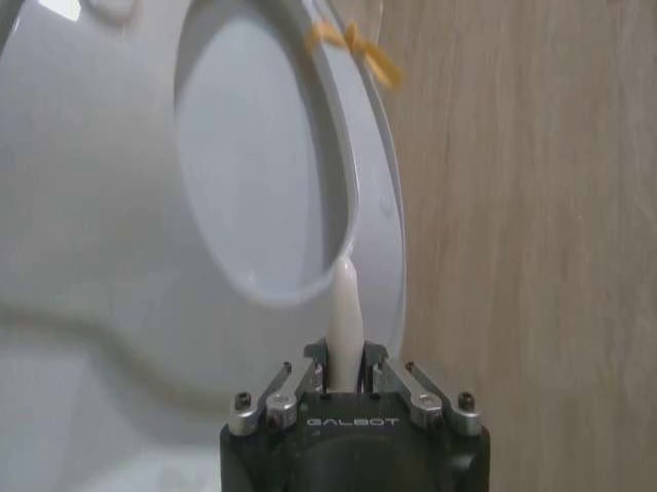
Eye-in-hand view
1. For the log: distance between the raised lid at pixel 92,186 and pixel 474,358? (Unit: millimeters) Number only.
624
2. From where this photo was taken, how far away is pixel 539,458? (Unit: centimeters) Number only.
52.2
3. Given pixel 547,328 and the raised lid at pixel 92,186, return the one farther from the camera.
pixel 547,328
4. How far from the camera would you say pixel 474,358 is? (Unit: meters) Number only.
0.626
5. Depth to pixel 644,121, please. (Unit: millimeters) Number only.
520
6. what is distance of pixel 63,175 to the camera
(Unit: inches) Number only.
7.7
